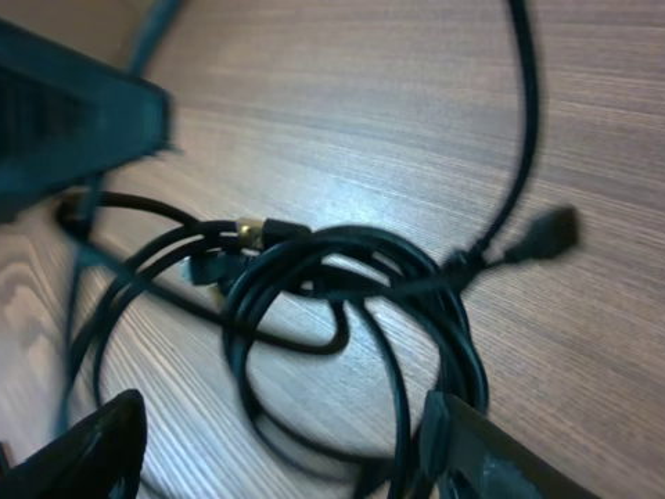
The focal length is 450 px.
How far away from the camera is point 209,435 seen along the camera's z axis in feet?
1.213

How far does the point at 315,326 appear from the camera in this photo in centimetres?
36.7

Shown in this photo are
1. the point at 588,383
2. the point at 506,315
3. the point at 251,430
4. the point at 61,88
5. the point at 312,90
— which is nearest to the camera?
the point at 61,88

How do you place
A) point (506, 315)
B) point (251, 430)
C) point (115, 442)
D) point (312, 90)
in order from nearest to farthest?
point (115, 442)
point (506, 315)
point (251, 430)
point (312, 90)

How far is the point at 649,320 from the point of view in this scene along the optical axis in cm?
27.0

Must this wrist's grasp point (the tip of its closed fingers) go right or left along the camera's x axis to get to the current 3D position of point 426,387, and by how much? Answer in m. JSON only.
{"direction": "right", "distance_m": 0.071}

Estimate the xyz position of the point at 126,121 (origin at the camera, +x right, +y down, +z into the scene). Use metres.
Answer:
(-0.050, -0.031, 0.104)

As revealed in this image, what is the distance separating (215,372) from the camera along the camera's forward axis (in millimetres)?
393

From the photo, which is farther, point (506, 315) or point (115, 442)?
point (506, 315)

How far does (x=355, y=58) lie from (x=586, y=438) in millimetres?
392

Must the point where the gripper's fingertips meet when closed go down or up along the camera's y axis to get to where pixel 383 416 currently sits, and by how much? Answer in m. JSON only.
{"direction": "down", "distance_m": 0.080}

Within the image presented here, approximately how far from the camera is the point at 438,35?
0.435 metres

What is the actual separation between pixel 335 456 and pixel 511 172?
0.242 meters

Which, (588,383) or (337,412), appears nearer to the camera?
(588,383)

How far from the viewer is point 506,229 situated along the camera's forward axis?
1.081ft

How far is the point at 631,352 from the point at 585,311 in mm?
31

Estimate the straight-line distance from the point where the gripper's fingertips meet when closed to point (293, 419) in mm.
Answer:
267

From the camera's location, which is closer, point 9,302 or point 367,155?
point 367,155

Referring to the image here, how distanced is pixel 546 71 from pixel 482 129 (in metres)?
0.064

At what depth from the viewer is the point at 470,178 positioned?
35.7 cm

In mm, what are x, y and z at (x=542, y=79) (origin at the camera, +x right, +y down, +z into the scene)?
(162, -132, 364)

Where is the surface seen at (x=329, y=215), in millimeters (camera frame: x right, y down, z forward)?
(-4, -31, 408)

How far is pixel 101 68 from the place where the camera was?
10.1 centimetres

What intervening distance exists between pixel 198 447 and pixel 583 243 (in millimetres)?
330

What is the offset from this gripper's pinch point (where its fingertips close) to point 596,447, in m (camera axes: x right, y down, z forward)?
(0.152, 0.073, 0.162)

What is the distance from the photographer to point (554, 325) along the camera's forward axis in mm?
290

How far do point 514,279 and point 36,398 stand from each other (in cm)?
52.9
